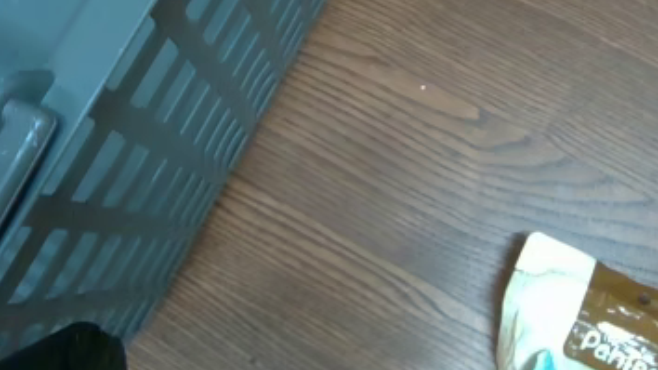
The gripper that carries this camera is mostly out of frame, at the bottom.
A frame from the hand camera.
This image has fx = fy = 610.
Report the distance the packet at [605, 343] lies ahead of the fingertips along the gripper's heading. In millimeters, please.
Estimated 195mm.
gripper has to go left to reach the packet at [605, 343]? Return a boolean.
False
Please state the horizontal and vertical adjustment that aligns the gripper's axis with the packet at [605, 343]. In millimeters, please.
You'd move 116mm to the right and 186mm down.
